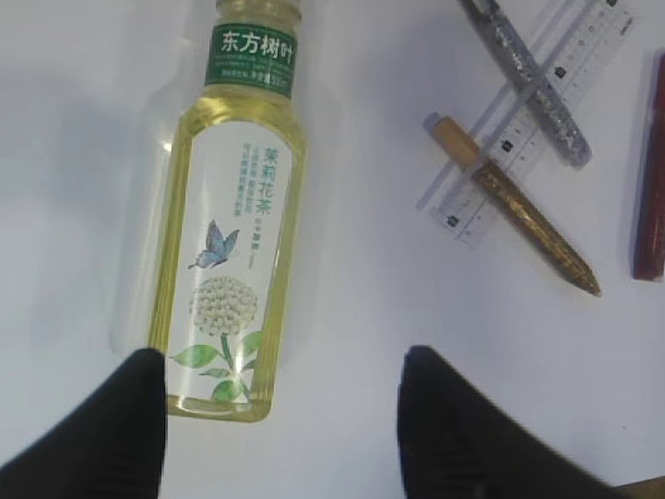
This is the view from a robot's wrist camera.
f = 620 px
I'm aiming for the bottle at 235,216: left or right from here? left
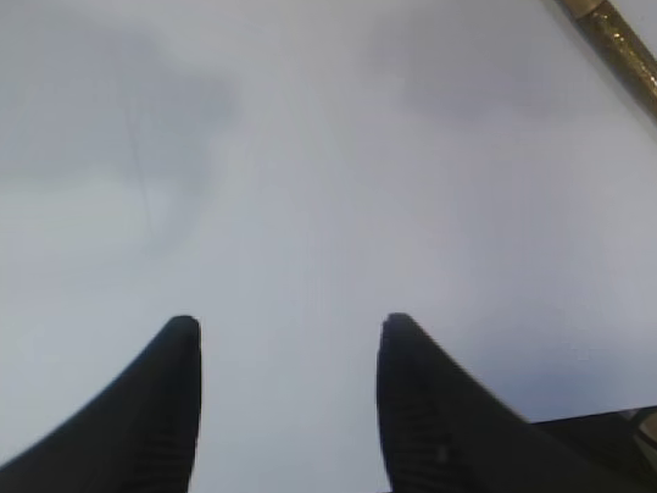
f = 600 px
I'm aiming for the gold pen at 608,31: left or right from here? right
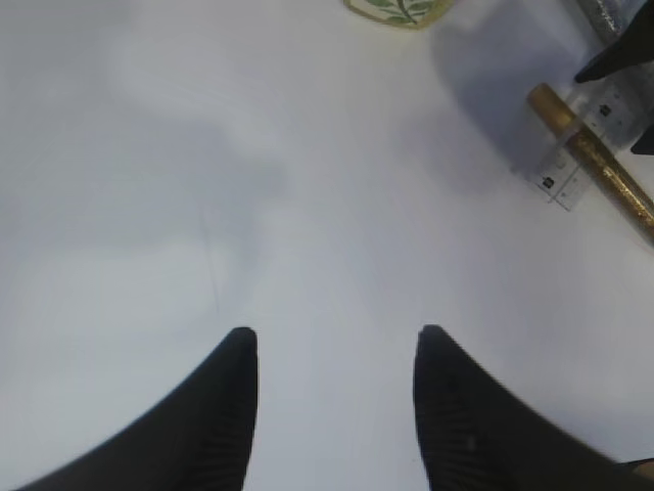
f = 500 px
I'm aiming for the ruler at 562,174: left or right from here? right
